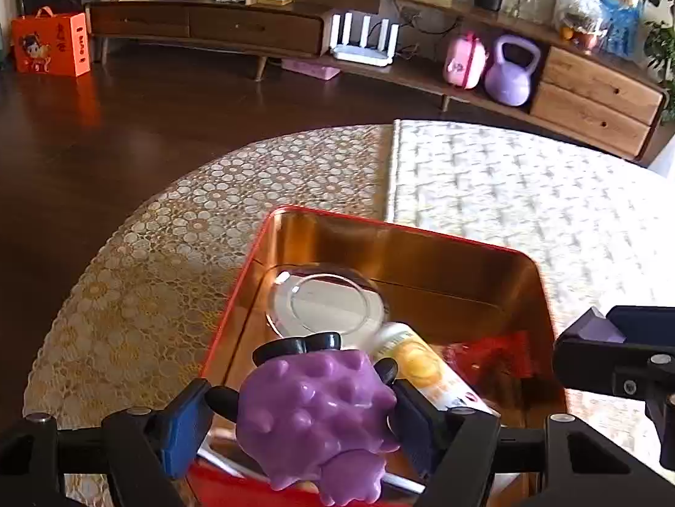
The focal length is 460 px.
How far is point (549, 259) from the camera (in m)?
0.379
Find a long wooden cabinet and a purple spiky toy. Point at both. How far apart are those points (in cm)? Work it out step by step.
Long wooden cabinet: at (256, 28), depth ≈ 162.6 cm
Purple spiky toy: at (318, 416), depth ≈ 12.6 cm
Gap in the image plane ≈ 104.9 cm
Depth gap = 162.6 - 12.6 = 150.0 cm
Total distance = √(gap in the image plane² + depth gap²) = √(104.9² + 150.0²) = 183.0 cm
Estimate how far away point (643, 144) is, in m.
1.356
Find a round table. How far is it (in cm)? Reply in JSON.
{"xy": [159, 263], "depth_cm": 34.1}
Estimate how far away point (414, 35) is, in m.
1.732
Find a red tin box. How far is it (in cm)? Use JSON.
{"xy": [538, 293], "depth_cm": 26.2}
